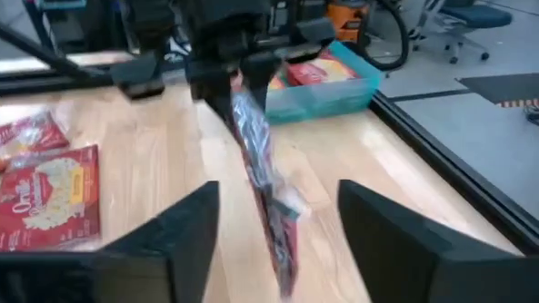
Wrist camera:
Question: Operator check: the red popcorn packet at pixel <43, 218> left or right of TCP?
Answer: left

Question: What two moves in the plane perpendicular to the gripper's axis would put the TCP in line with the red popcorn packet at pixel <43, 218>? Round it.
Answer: left by 9 inches, then down by 5 inches

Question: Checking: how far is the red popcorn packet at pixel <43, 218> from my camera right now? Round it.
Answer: 12 inches

